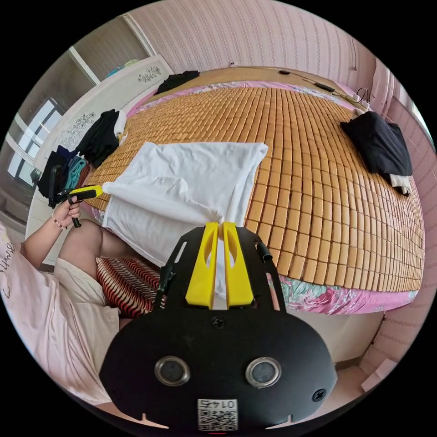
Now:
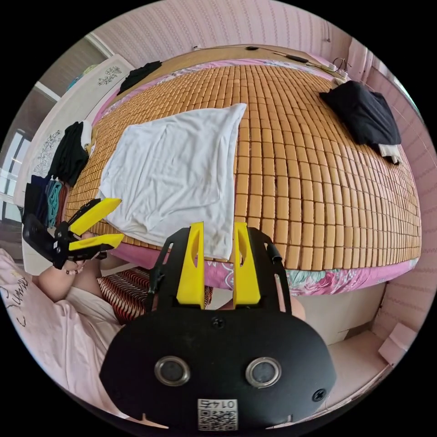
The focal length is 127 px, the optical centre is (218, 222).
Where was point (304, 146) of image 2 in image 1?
[320, 168]
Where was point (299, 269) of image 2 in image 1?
[301, 279]
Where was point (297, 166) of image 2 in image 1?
[311, 185]
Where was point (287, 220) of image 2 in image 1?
[296, 231]
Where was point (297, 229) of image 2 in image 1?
[304, 241]
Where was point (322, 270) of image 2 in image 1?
[323, 284]
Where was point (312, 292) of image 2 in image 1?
[310, 307]
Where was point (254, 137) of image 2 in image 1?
[276, 155]
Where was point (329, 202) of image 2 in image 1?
[337, 221]
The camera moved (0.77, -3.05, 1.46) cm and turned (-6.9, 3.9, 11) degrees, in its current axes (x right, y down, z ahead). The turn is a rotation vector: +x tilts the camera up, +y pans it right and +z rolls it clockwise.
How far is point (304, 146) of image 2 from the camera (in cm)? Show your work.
In image 1: (320, 168)
Lens distortion: too large to triangulate
Depth by eye ≈ 20.0 cm
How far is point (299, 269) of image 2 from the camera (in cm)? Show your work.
In image 1: (301, 279)
Lens distortion: too large to triangulate
Depth by eye ≈ 18.1 cm
